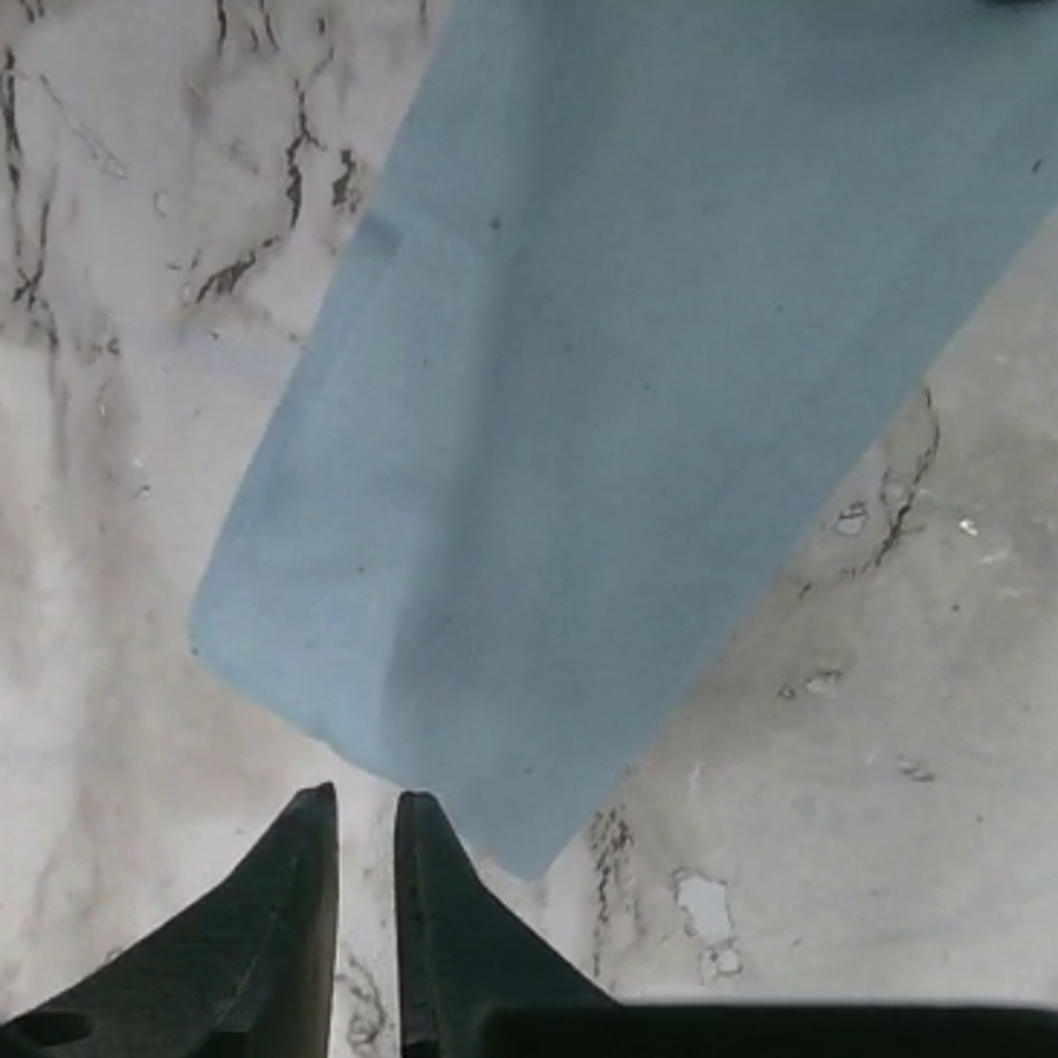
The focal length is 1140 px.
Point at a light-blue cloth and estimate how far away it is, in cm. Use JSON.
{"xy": [694, 210], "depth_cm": 13.9}
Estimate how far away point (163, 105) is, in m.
0.148
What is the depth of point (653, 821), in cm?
17.4
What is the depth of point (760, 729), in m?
0.164
